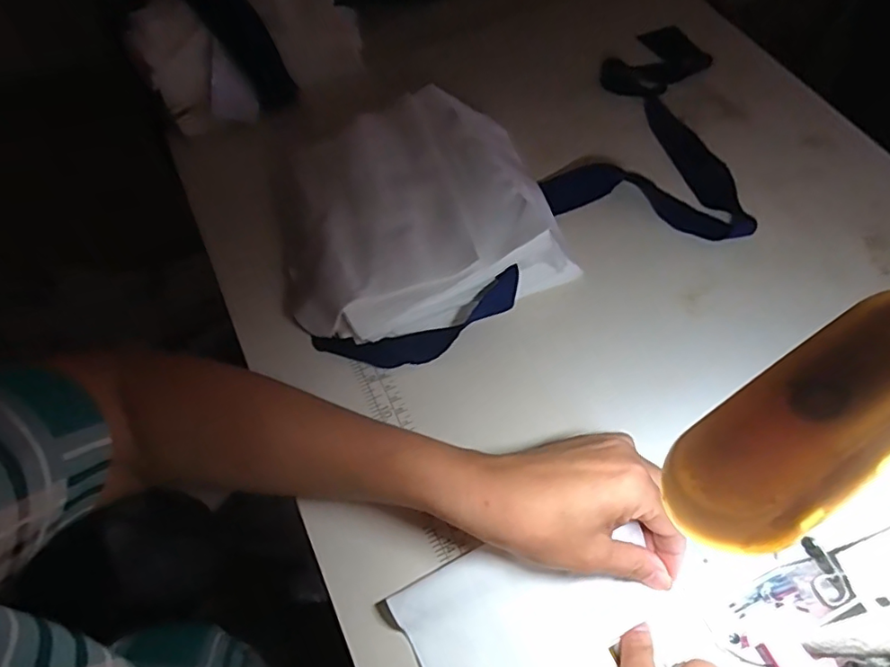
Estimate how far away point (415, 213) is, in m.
0.387
